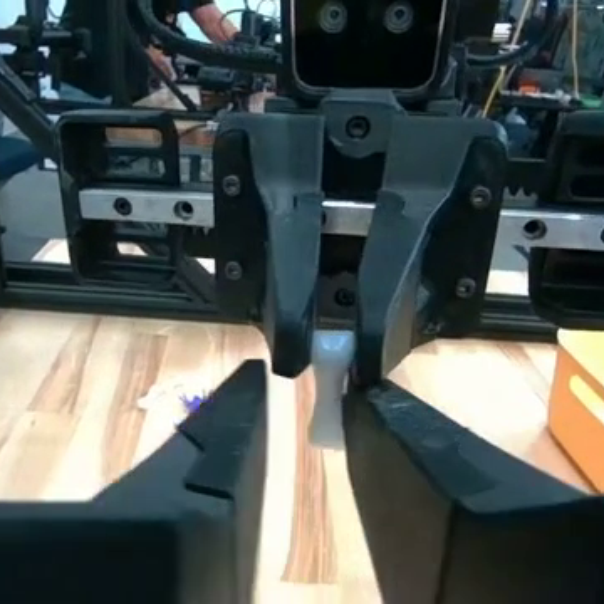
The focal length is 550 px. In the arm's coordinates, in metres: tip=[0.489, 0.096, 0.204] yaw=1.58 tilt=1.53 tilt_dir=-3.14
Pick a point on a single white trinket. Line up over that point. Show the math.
Single white trinket: at (331, 351)
Going straight down, the gripper lands at: (314, 390)
Gap right in the picture: about 0.002 m
Gap up in the picture: about -0.003 m
Picture right, in the arm's axes = (cos(yaw), sin(yaw)) = (cos(1.58), sin(1.58)) = (-0.009, 1.000)
Picture up, in the arm's axes = (-sin(yaw), cos(yaw)) = (-1.000, -0.009)
Move = gap right * picture right + gap up * picture up = 0.002 * (-0.009, 1.000) + (-0.003) * (-1.000, -0.009) = (0.003, 0.002) m
New position = tip + move = (0.489, 0.096) + (0.003, 0.002) = (0.492, 0.098) m
Distance to move = sqrt(0.003^2 + 0.002^2) = 0.004 m
Lined up already (within 0.02 m)? 0.004 < 0.02, so yes
